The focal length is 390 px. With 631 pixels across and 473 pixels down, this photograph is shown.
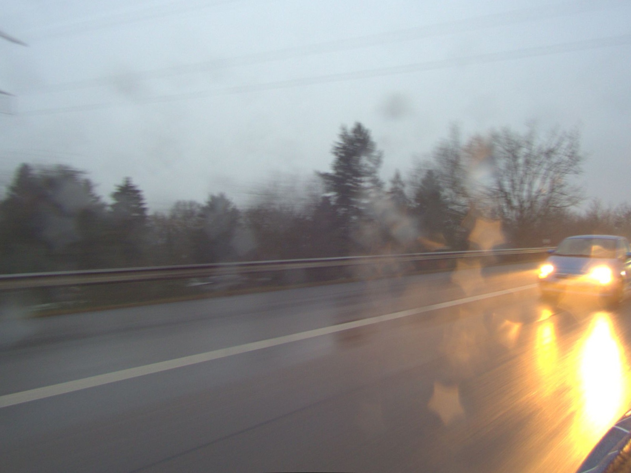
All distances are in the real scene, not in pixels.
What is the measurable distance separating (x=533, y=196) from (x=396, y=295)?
118ft

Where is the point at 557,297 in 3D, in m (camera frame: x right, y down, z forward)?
(5.59, 1.35, 9.14)

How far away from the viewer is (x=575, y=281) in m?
9.00

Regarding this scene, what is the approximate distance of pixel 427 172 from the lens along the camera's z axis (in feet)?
102

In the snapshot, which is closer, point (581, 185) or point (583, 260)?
point (583, 260)

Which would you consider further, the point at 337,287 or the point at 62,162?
the point at 62,162

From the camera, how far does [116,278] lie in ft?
27.0

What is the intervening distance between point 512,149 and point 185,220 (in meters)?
35.4

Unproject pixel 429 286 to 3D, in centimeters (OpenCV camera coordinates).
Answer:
(314, 134, 1087)

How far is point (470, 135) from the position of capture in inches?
90.3

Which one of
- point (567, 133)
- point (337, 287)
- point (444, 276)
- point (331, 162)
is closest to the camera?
point (337, 287)

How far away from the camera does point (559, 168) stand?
36.3m

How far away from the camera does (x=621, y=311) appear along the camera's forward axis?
26.6 feet

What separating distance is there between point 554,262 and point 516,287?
1.67 metres

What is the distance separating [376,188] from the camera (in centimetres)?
5476

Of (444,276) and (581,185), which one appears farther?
(581,185)

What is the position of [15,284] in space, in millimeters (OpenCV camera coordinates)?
(-5469, 848, 7066)

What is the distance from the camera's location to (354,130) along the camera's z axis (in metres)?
2.60

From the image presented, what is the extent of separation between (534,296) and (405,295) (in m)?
3.09

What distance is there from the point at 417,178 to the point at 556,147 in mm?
16706

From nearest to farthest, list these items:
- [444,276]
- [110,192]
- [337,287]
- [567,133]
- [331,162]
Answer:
[337,287] → [444,276] → [567,133] → [331,162] → [110,192]

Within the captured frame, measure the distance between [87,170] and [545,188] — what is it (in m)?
46.1

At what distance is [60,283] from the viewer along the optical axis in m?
7.52
